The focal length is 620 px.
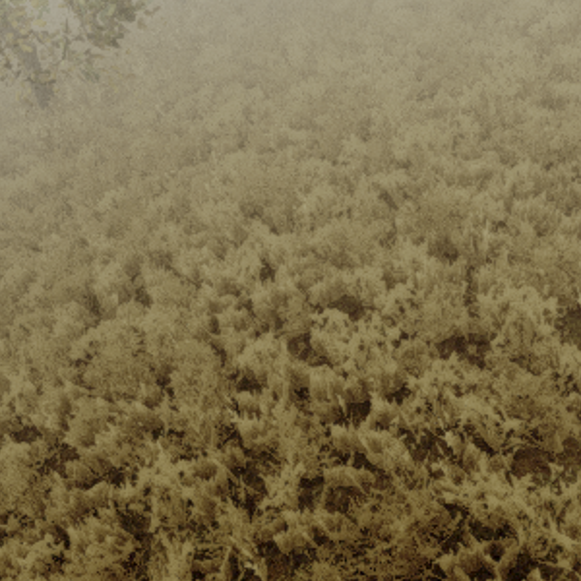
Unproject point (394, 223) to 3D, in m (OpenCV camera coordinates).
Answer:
(1.16, -0.78, 7.03)

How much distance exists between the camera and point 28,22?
8354 mm

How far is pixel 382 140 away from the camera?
26.7ft

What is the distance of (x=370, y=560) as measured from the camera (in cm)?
388

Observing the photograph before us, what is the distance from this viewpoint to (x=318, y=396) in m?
5.26

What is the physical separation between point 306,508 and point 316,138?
5.44 m

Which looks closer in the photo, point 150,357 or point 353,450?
point 353,450

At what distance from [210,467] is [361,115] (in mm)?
5457

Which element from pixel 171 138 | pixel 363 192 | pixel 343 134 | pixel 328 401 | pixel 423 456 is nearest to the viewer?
pixel 423 456

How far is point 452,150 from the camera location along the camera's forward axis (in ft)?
25.7

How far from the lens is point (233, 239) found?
24.1ft

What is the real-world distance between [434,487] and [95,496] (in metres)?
2.71

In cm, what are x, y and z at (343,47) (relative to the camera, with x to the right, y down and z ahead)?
(94, -436, 1080)

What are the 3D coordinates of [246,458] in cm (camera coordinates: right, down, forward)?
(-37, 134, 516)

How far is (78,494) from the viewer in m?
5.11

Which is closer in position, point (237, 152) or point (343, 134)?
point (343, 134)

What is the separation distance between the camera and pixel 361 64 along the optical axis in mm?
10248

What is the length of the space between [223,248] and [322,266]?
5.25 ft

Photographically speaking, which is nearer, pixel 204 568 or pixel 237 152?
pixel 204 568

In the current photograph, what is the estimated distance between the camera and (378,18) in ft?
35.3

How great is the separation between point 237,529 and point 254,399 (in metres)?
1.19

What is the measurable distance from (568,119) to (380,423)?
437 centimetres

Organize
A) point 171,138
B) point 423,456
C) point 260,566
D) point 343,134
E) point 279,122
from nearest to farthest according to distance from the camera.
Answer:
point 260,566 → point 423,456 → point 343,134 → point 279,122 → point 171,138
